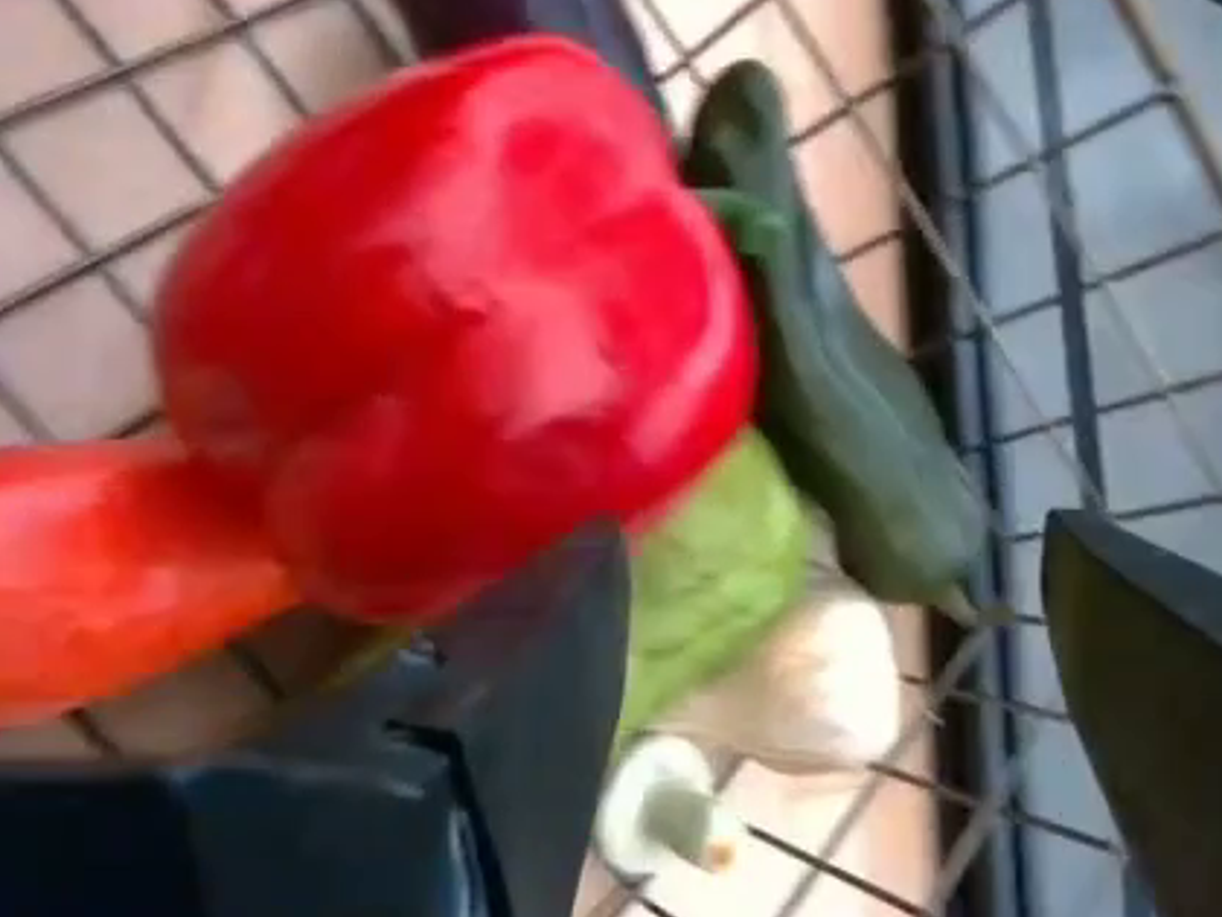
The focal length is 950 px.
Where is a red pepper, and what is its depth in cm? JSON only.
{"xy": [455, 336], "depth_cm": 11.9}
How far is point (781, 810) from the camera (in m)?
0.242
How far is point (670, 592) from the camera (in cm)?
17.4
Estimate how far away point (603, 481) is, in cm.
13.2
